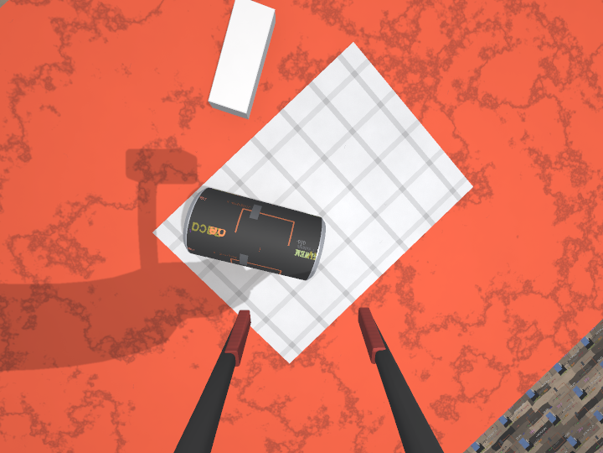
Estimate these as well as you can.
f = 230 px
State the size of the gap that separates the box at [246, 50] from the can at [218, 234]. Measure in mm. about 86 mm
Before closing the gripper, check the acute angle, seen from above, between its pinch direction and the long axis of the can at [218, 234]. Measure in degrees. about 16 degrees
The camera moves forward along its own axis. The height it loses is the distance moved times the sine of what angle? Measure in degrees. about 84 degrees
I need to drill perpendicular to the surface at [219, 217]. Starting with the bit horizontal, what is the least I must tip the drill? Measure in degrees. about 72 degrees
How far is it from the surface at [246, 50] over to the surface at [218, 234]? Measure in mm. about 191 mm
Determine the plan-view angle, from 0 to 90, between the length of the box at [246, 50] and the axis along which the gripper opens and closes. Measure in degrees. about 72 degrees
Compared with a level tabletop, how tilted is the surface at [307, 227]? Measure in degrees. about 39 degrees
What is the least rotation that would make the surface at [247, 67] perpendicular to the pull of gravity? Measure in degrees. about 0 degrees
